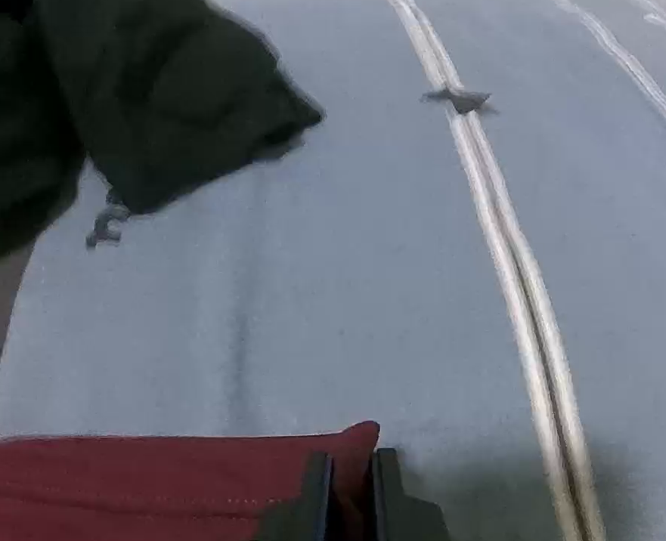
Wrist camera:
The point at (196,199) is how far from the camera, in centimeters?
Approximately 24.5 cm.
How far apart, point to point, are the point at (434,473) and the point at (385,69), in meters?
Approximately 0.297 m.
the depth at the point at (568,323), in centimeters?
Approximately 16.9 cm.
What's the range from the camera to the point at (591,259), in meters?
Approximately 0.191 m.
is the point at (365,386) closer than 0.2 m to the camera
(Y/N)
Y.
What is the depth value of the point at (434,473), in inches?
Approximately 5.3 in.
